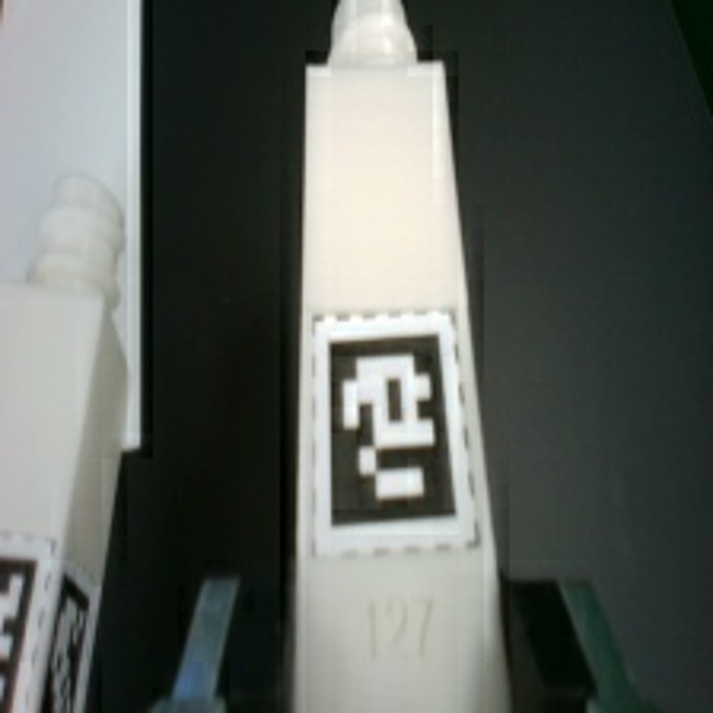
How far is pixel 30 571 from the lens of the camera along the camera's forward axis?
0.117m

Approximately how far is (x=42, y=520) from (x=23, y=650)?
17mm

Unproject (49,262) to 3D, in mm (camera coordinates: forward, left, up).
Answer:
(146, 90, 14)

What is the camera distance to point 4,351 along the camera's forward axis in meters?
0.129

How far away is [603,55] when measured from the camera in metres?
0.238

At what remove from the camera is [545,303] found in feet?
0.643

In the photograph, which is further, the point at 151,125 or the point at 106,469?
the point at 151,125

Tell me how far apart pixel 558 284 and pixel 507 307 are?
0.076ft

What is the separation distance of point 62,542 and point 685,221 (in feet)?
0.790

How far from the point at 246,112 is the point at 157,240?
0.046 metres

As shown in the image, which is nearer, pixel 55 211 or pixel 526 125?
pixel 55 211

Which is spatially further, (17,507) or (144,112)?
(144,112)

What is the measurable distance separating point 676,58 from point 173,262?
0.240 m

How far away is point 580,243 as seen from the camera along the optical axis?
206mm

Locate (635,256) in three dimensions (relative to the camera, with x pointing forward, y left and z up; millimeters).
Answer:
(209, -113, 22)

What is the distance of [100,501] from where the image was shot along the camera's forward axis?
14.2 centimetres

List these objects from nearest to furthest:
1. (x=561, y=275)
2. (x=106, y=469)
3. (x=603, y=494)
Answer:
(x=106, y=469) < (x=603, y=494) < (x=561, y=275)

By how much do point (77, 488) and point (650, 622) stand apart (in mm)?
175

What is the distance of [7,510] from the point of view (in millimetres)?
119

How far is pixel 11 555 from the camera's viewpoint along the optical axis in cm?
11.7

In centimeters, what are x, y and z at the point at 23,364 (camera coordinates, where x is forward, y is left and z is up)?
(12.9, 8.7, -0.2)

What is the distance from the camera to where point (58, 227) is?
0.488 feet

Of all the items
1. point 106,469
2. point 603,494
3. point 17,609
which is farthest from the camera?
point 603,494
